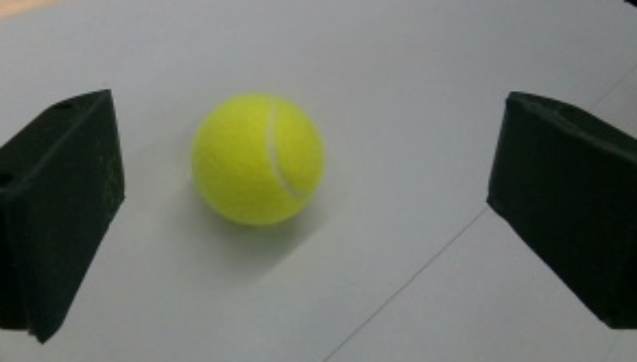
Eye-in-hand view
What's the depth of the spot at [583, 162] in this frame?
83 mm
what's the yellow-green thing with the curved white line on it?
a tennis ball
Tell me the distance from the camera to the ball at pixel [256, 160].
210 mm
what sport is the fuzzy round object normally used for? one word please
tennis
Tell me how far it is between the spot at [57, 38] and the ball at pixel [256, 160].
193 mm
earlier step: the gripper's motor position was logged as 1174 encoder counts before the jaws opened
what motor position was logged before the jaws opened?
1174 encoder counts
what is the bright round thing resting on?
a flat pale grey surface
